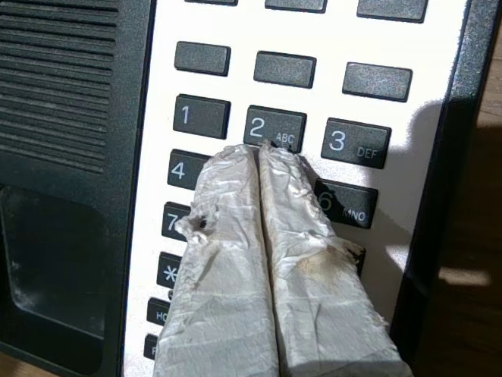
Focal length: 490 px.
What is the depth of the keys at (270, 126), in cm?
12.5
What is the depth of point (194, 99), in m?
0.129
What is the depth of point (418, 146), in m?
0.109
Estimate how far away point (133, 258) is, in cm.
14.5
